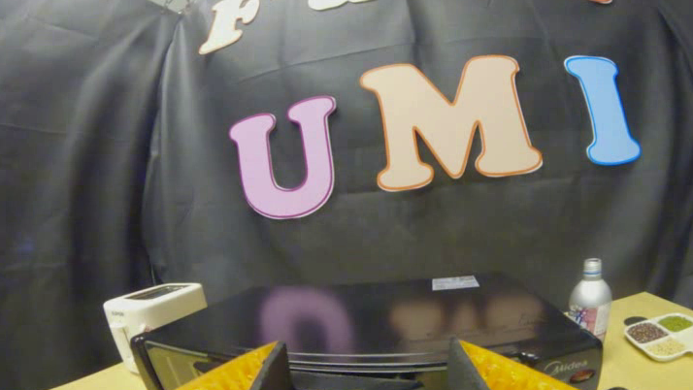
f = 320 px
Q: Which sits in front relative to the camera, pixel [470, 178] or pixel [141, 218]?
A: It's pixel [470, 178].
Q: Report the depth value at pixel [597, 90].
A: 19.3 in.
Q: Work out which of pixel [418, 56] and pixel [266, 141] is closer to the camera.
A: Going with pixel [418, 56].
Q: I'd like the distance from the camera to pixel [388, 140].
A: I'd say 24.7 in.
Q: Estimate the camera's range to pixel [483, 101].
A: About 22.5 in.
